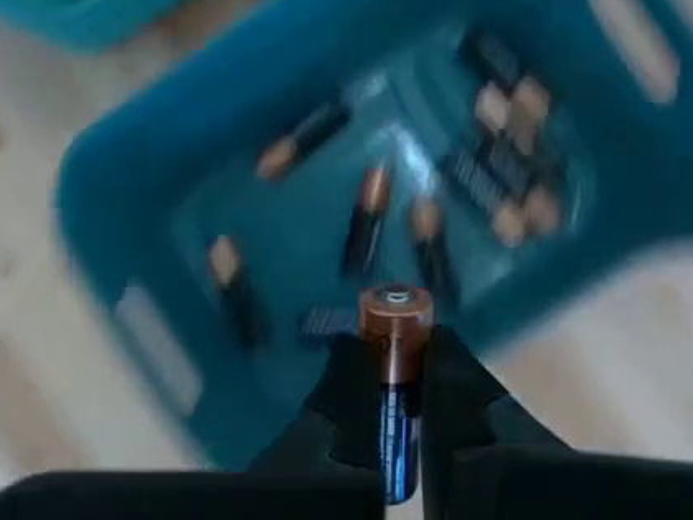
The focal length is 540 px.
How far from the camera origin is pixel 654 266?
0.25m

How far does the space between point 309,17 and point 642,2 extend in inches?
4.22

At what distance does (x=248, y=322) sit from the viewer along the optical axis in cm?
23.4

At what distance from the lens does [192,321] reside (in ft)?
0.73

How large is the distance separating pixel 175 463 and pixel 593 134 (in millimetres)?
237

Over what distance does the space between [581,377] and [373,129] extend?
146mm

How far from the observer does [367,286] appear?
0.802ft

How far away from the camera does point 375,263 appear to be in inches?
9.61

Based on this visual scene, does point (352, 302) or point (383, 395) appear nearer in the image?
point (383, 395)

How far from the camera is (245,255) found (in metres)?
0.24

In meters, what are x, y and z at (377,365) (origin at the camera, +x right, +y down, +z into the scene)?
(0.005, 0.018, 0.090)

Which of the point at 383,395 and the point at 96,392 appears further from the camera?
the point at 96,392

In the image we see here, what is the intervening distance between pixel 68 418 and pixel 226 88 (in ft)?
0.57

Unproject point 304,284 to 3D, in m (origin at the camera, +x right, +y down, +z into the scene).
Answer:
(-0.019, 0.011, 0.245)

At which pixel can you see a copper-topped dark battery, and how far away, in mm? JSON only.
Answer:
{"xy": [385, 375], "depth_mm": 88}

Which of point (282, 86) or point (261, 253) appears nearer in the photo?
point (282, 86)

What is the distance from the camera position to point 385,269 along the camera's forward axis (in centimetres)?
24.4

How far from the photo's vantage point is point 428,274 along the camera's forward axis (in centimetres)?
23.8
